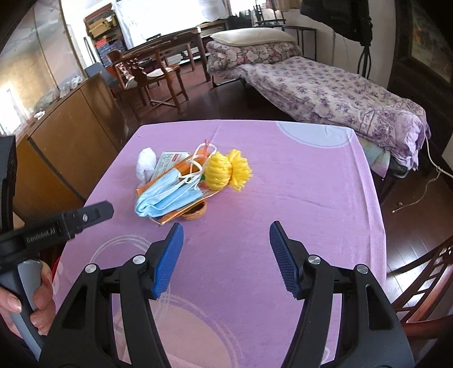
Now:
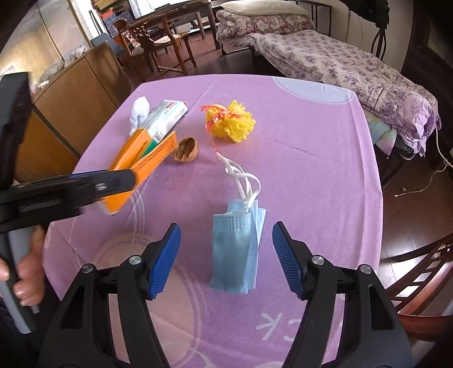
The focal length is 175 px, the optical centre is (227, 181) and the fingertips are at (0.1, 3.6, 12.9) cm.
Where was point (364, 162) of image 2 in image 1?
[368, 204]
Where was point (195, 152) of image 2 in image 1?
[203, 211]
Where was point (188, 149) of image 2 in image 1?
[196, 207]
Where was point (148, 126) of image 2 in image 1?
[155, 181]
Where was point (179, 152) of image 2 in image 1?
[187, 210]
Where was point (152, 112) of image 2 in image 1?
[158, 165]
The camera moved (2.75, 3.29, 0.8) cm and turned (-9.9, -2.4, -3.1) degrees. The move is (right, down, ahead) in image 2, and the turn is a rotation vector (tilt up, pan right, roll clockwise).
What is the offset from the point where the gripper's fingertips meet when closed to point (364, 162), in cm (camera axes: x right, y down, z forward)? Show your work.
In image 1: (368, 204)
Lens distortion: too large to triangulate
Depth by eye: about 15.6 cm
Right of the camera: about 16.1 cm
Down from the camera: about -2.2 cm
From the fingertips = (right, down, depth) - fingertips = (16.1, -2.2, 15.6) - (0.1, 3.6, 12.9) = (16.0, -5.8, 2.7) cm
Between the fingers? no
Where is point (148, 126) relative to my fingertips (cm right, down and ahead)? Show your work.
In image 1: (155, 181)
Lens distortion: too large to triangulate
Depth by eye: about 21.4 cm
Right of the camera: about -10.8 cm
Down from the camera: about -7.5 cm
From the fingertips = (right, down, depth) - fingertips = (-10.8, -7.5, 21.4) - (0.1, 3.6, 12.9) = (-10.9, -11.1, 8.5) cm
Between the fingers? no
